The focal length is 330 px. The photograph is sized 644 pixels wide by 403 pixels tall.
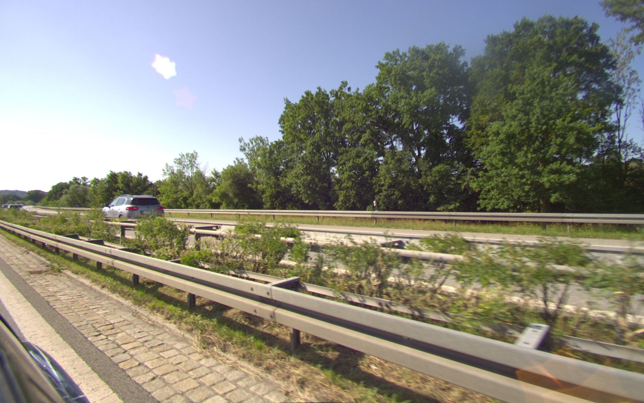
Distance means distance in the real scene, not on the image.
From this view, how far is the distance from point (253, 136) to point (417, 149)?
3105 centimetres

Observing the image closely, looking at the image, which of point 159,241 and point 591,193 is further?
point 591,193

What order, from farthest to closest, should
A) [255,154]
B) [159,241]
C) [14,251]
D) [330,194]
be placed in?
[255,154] > [330,194] > [14,251] > [159,241]

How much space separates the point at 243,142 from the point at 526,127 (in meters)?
49.7

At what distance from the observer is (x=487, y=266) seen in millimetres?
2543

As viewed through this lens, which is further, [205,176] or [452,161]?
[205,176]

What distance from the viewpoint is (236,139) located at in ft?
207

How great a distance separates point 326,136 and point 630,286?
1912 inches

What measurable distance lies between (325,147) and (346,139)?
8.76m

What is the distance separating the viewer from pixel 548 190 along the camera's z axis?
22.7m

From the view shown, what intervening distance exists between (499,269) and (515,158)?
23511mm

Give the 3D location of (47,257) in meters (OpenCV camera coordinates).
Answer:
(-7.38, 1.52, 9.16)

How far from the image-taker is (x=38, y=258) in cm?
952

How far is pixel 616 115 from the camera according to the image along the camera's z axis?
36610mm

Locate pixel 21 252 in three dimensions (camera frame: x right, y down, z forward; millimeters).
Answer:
(-9640, 1646, 10919)

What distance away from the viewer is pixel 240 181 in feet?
195

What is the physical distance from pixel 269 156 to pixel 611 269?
5570 centimetres

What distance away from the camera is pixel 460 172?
40.5 metres

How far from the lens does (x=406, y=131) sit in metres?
38.4

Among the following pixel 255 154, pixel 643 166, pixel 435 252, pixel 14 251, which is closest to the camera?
pixel 435 252

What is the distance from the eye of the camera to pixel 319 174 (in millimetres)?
39971

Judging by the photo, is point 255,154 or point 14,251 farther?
point 255,154

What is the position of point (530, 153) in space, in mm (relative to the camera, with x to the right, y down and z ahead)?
(14056, -2979, 22070)
